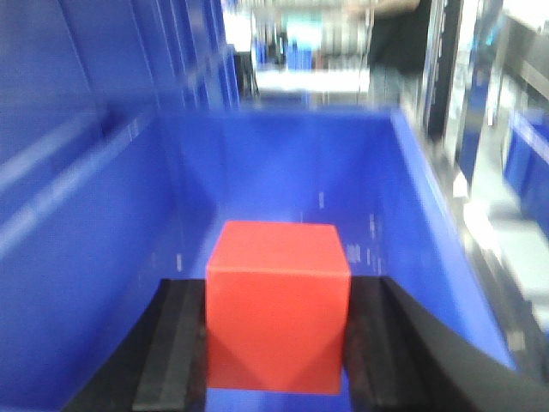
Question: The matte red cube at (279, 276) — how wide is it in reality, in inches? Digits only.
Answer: 1.4

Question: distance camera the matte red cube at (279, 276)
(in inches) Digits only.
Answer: 4.0

